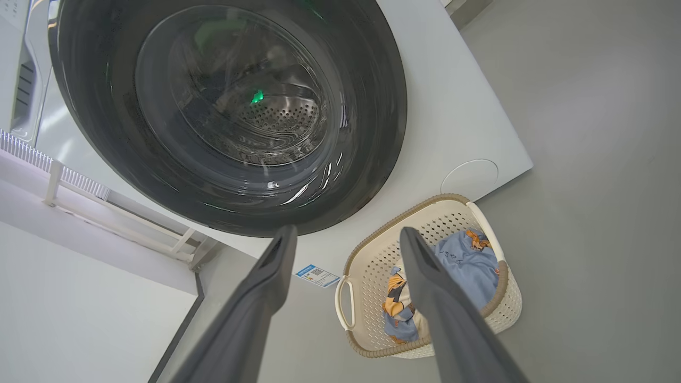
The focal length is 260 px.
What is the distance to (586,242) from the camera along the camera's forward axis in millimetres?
384

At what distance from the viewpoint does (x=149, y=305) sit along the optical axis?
1.43 metres

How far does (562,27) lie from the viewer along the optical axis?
2.112 feet

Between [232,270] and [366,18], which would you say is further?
[232,270]

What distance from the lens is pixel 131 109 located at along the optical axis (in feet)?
1.26

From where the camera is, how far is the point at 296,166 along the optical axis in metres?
0.50

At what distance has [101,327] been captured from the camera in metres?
1.33

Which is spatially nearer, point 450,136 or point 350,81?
point 350,81

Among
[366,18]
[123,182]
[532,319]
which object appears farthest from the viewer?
[123,182]

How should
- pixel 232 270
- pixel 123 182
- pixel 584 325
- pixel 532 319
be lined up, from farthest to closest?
pixel 232 270, pixel 123 182, pixel 532 319, pixel 584 325

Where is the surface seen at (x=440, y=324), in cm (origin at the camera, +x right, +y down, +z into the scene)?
(2.7, 3.7, 7.1)

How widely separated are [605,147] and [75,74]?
0.80 metres

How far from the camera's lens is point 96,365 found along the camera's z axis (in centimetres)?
131.1

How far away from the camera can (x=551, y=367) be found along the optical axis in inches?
13.32

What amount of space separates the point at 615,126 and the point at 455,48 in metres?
0.34

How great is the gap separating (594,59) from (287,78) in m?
0.64

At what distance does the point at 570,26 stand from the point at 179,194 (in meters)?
0.97

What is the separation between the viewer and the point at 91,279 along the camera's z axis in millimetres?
1308

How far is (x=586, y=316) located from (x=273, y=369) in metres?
0.73

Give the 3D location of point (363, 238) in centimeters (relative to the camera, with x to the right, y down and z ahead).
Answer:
(5.5, 10.8, 59.3)

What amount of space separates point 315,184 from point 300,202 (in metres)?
0.05

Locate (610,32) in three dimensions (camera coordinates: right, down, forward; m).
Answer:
(0.586, -0.340, 0.535)

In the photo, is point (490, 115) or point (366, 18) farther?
point (490, 115)
